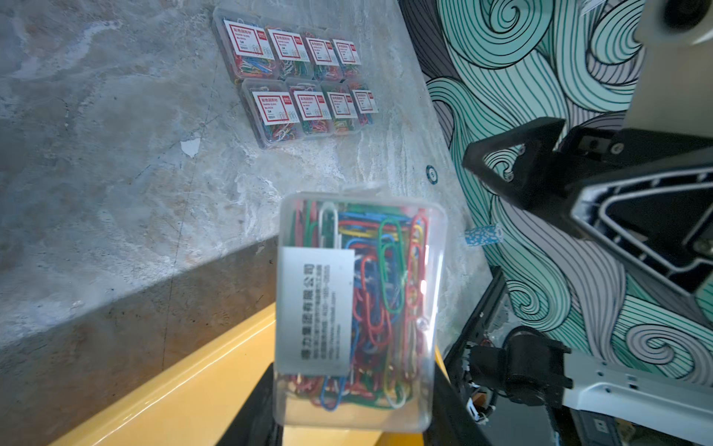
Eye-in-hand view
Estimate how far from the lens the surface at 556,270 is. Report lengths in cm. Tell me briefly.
The surface at 556,270 sits about 59.3 cm away.
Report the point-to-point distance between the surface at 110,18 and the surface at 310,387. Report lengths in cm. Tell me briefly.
approx 32.0 cm
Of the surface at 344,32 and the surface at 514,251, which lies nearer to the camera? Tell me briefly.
The surface at 344,32, I think.
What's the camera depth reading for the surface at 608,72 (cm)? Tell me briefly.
45.0 cm from the camera.
